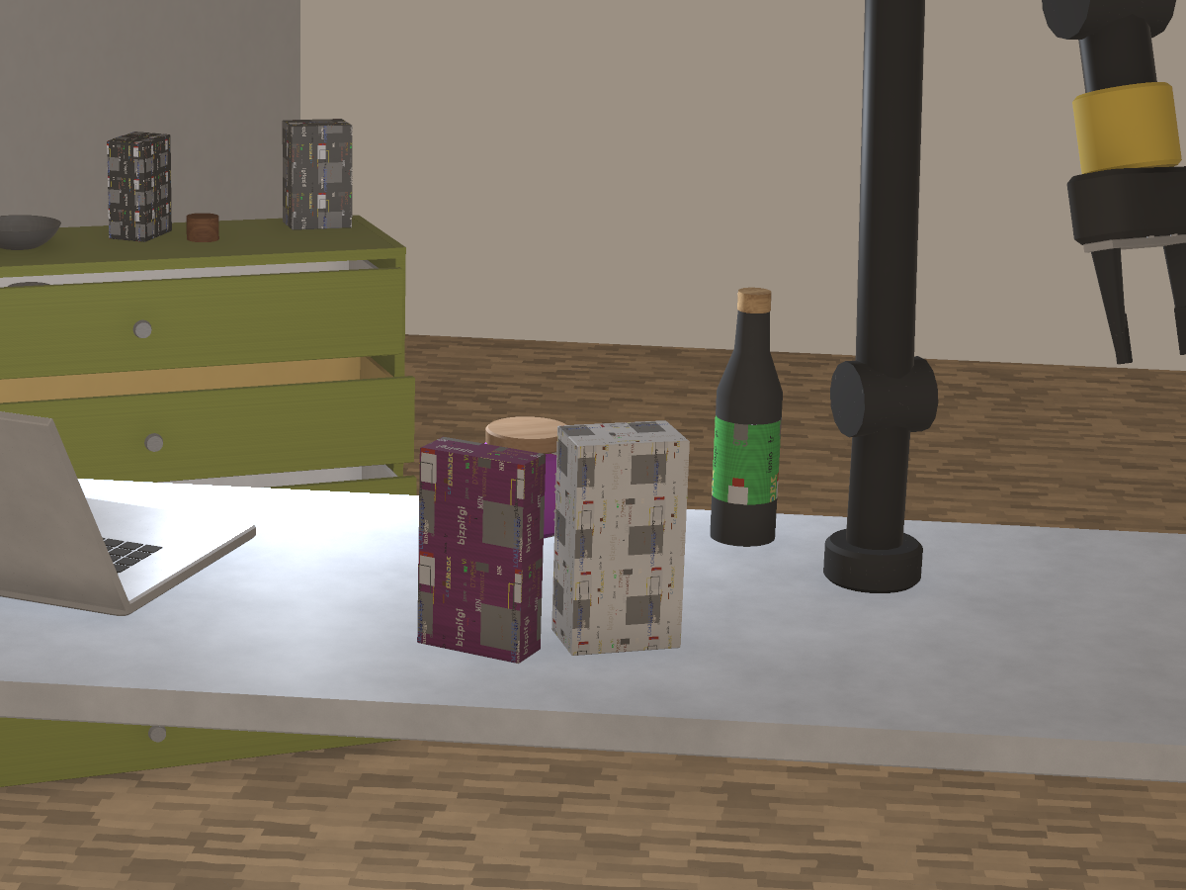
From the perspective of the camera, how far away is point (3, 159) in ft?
20.018

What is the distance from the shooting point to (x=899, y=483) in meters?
2.219

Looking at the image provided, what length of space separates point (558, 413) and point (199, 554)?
3.860 metres

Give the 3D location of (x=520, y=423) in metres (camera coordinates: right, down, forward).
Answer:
(-0.067, -0.019, 2.357)

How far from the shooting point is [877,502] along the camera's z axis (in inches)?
87.29

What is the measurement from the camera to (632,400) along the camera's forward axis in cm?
621.9

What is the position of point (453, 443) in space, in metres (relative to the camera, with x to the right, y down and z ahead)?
(-0.111, -0.001, 2.041)

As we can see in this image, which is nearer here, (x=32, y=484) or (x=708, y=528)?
(x=32, y=484)

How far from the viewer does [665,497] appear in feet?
6.696

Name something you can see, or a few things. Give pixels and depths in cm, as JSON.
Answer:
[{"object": "box", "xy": [620, 537], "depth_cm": 203.9}]

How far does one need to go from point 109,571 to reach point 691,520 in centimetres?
58.8

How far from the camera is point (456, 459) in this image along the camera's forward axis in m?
2.016

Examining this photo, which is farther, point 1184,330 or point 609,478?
point 609,478

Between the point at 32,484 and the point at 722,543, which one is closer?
the point at 32,484

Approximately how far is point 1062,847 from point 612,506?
2.021m

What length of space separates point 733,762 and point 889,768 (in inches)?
9.84

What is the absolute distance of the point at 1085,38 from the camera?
1.813 metres

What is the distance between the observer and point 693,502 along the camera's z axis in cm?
544.0
